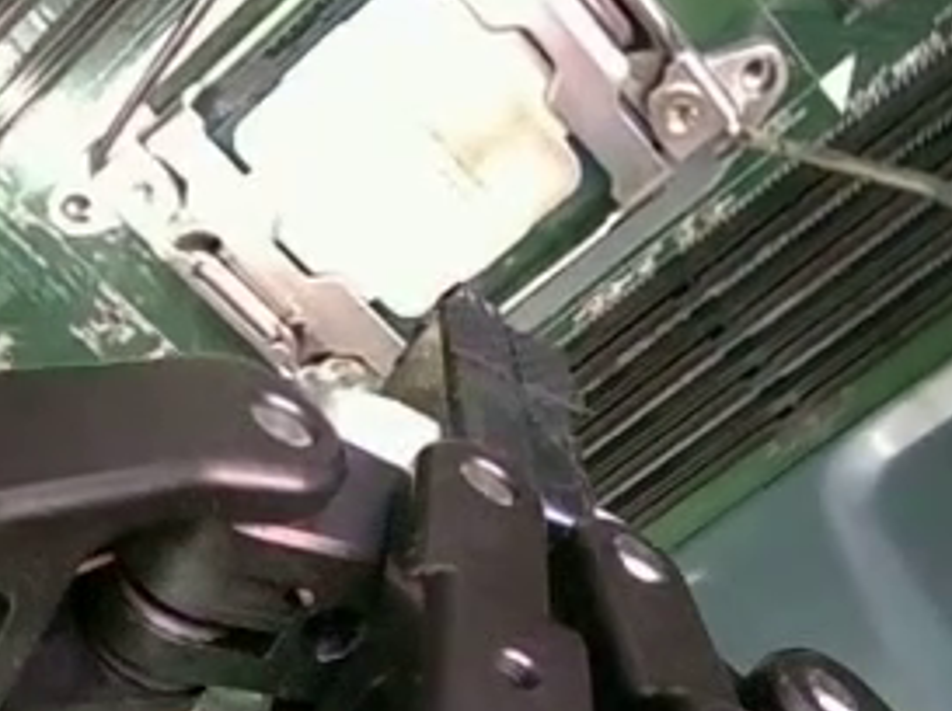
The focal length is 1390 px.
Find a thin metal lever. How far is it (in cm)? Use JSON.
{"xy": [950, 193], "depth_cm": 21.7}
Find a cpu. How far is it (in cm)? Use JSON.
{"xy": [392, 141], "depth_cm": 21.0}
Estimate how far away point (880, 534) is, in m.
0.228
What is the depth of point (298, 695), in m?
0.114
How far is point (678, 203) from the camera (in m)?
0.222
